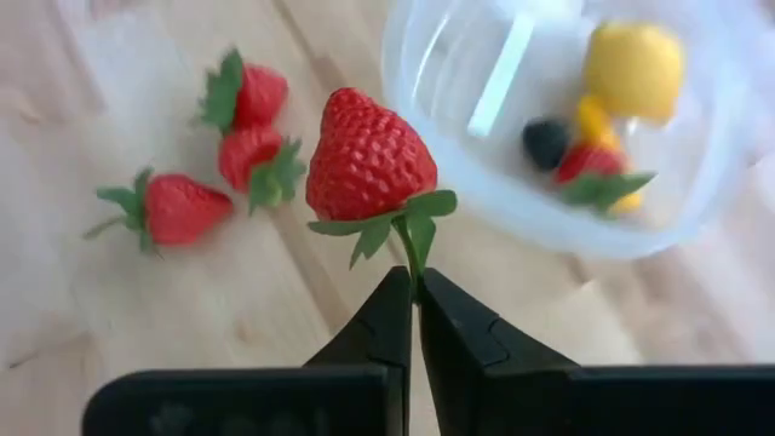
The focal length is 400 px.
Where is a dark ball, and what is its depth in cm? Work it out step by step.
Pixel: (546, 138)
Edges: (546, 118), (546, 172)
Size in the image = 172 - 118 = 54 px
Actual size ~ 2.7 cm
Depth = focal length * actual size / size in the image = 400 * 2.7 / 54 = 20.0 cm
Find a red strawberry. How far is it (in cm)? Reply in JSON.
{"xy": [368, 164], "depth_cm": 10.8}
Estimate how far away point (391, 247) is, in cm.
19.4
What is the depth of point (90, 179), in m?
0.179
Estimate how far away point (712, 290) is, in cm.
21.7
